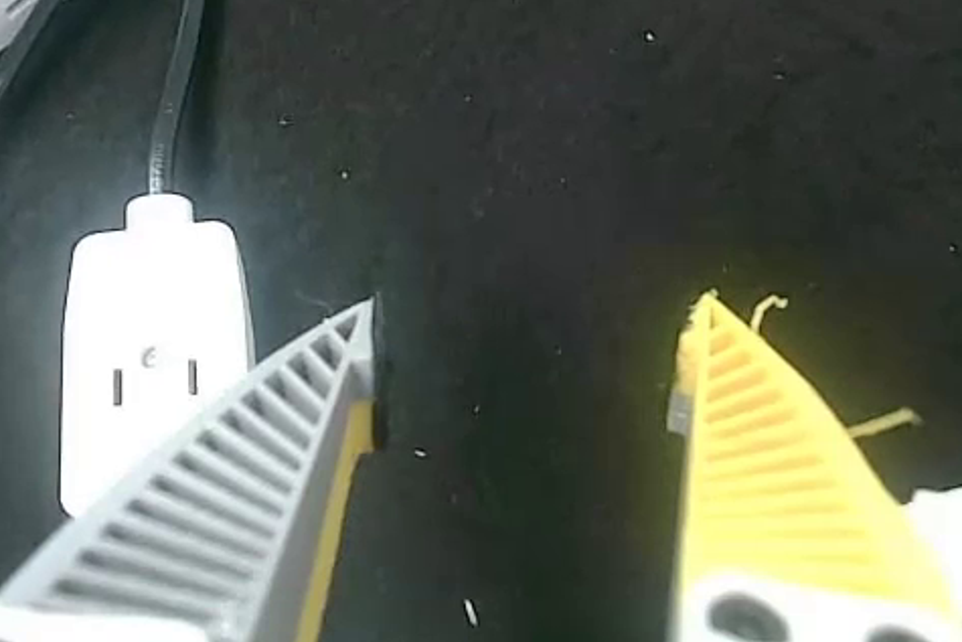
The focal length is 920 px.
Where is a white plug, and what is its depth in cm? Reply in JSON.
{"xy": [156, 310], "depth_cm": 16.6}
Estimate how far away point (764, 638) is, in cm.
7.4
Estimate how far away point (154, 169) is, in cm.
18.9
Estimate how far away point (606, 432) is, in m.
0.182
